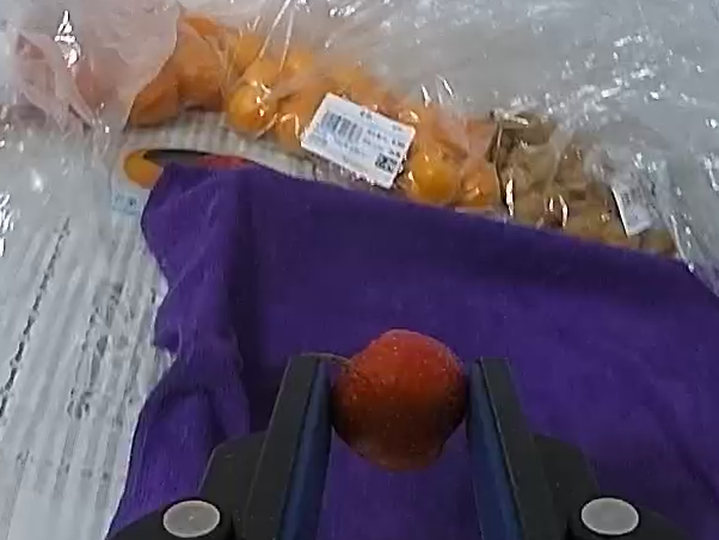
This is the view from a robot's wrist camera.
**Question:** Tell me how wide the small red fruit is. [centimeters] Format: JSON
**Answer:** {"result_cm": 2.1}

**Question:** Can you tell how far the purple towel is from the camera (centimeters)? Format: JSON
**Answer:** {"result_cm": 35.0}

**Question:** What's the z-distance of the small red fruit from the camera (centimeters)? Format: JSON
**Answer:** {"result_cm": 11.5}

